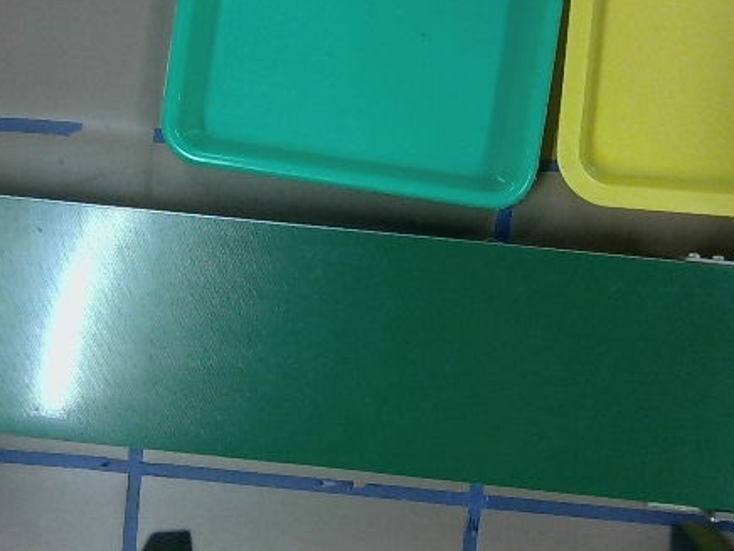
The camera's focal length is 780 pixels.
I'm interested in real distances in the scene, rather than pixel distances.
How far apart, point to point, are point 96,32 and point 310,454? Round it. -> Approximately 13 in
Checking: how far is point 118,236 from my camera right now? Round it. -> Approximately 19 in
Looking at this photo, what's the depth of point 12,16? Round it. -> Approximately 22 in
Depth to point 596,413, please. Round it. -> Approximately 19 in
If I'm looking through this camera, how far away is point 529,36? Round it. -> Approximately 21 in
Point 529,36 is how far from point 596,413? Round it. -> Approximately 10 in
